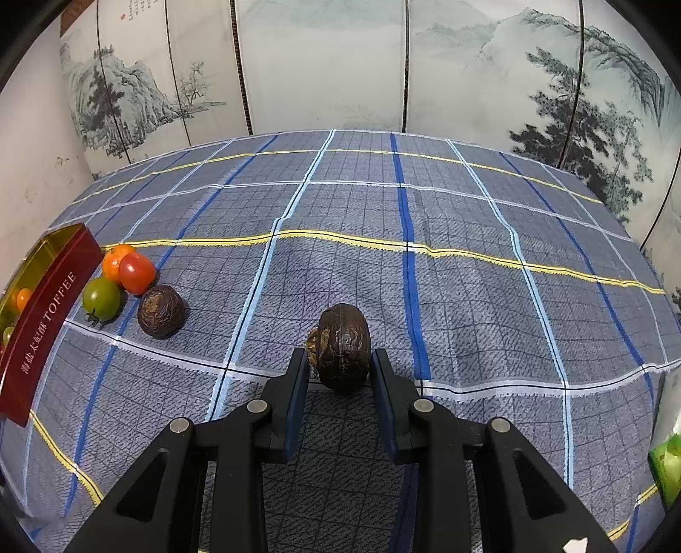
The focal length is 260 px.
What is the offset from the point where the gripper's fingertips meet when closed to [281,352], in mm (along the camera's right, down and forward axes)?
(-32, -1, 9)

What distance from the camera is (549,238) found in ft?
0.655

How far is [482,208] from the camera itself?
23.0 cm

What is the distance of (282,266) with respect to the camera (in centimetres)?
18.0

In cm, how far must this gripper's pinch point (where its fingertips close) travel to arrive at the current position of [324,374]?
2.5

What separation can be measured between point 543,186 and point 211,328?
0.456 metres

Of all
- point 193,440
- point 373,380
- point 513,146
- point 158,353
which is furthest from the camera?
point 513,146

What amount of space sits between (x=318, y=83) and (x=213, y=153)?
17.23 inches

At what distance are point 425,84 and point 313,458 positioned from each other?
2.673 ft

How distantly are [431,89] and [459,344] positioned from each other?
2.409 feet

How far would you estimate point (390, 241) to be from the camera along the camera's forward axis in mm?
194

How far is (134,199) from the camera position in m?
0.307

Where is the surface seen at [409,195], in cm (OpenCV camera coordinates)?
(7.1, -9.4, 24.3)

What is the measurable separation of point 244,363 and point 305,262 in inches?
3.25

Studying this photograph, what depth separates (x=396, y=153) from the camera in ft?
1.076

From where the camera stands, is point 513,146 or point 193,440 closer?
point 193,440

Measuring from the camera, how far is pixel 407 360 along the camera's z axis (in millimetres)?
130

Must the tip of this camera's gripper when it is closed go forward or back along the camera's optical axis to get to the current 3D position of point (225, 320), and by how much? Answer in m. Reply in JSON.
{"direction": "forward", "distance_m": 0.024}

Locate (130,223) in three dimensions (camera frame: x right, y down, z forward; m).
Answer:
(-0.273, -0.086, 0.255)

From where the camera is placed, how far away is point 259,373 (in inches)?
5.11

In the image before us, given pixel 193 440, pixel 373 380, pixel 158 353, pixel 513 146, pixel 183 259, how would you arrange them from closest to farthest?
pixel 193 440
pixel 373 380
pixel 158 353
pixel 183 259
pixel 513 146

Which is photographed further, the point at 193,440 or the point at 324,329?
the point at 324,329

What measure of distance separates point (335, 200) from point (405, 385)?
0.637 feet

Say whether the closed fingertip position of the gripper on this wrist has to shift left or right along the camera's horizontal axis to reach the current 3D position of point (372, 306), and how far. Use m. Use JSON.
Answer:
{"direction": "right", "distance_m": 0.019}

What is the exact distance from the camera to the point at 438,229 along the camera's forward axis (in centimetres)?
20.4

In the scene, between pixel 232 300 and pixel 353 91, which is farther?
pixel 353 91

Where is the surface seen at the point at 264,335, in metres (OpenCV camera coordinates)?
(-0.043, 0.027, 0.146)
